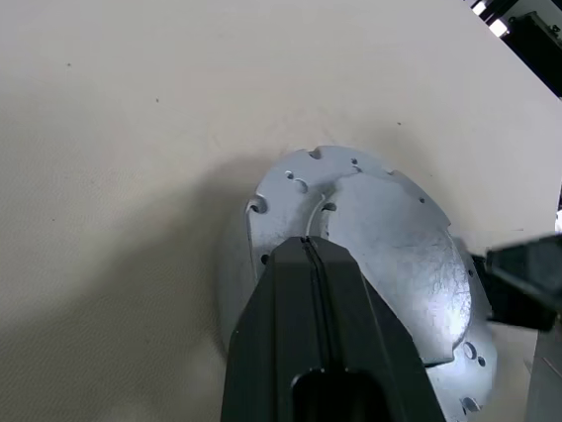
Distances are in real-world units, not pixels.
The spot at pixel [468, 234] and the spot at pixel [400, 110] sit about 3.6 in from each other.
The spot at pixel [155, 161] and the spot at pixel [468, 407] sit about 5.1 in from each other.
The spot at pixel [400, 115] and the spot at pixel [194, 391] sit about 8.3 in from each other.
The picture puts the spot at pixel [155, 161] at a depth of 5.5 in.
The distance between the camera and the spot at pixel [400, 115] comes out to 10.0 in.
